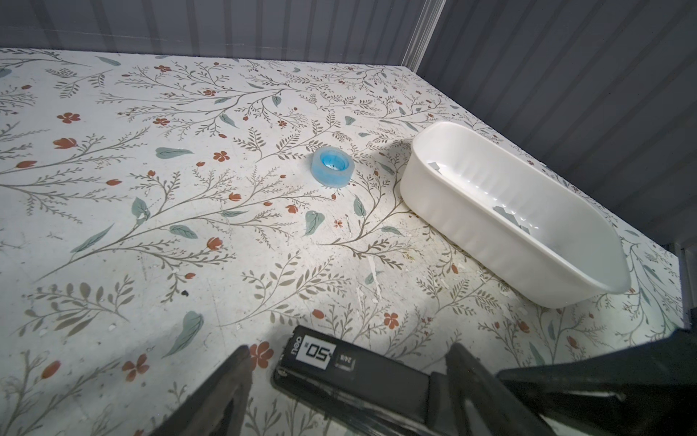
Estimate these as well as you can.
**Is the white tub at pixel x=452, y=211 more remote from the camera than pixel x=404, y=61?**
no

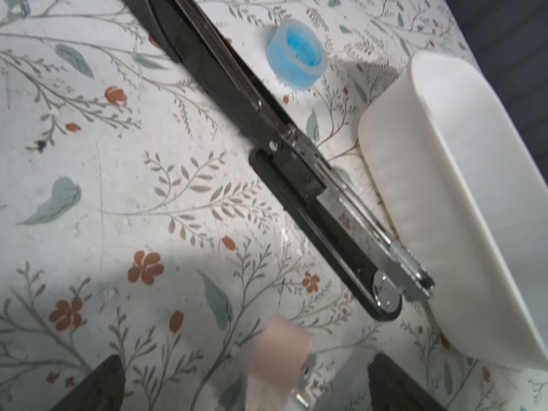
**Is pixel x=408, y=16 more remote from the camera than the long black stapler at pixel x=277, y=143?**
yes

